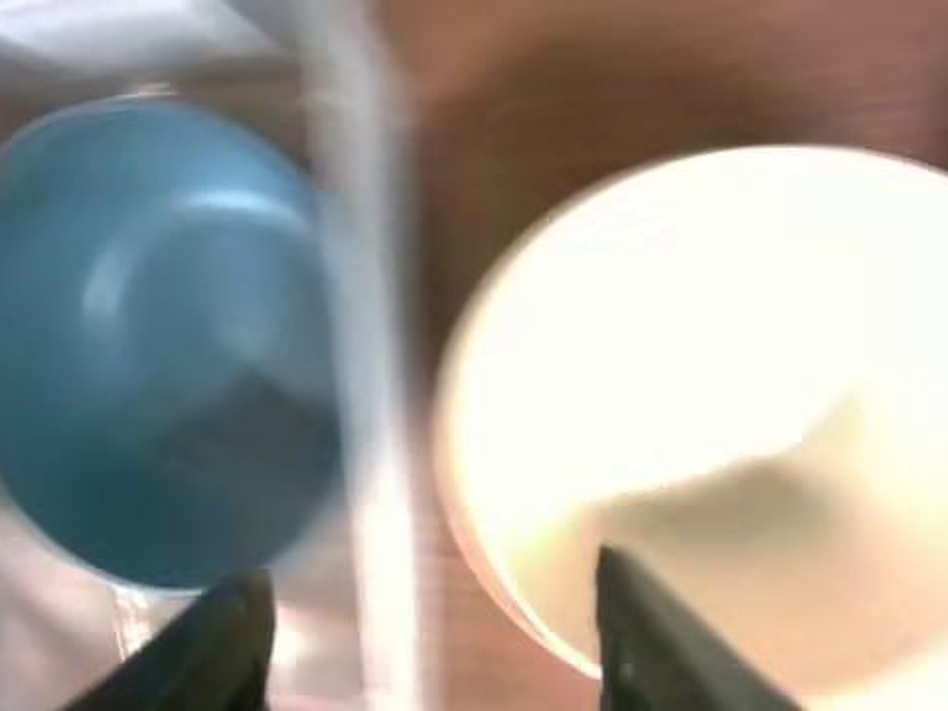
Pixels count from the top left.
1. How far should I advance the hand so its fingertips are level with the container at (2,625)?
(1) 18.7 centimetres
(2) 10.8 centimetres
1
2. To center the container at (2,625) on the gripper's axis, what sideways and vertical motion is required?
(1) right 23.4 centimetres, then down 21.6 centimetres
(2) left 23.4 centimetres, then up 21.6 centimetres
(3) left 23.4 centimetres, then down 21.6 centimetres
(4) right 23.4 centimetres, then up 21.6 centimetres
3
